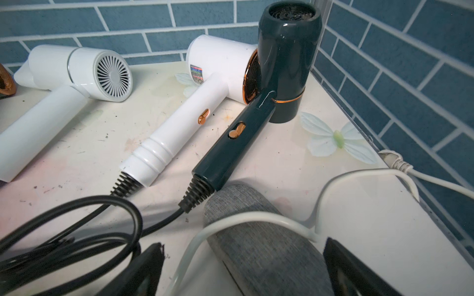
what's the side-to-side gap from the fingers to the dark green blow dryer handle seen at (219, 161)
Give it in cm.
left by 1.8
Estimate depth: the dark green blow dryer handle seen at (219, 161). Give it in cm. Just the number.
15.1
My camera shows the dark green blow dryer handle seen at (219, 161); should I move up or down in this frame to point straight at it?
up
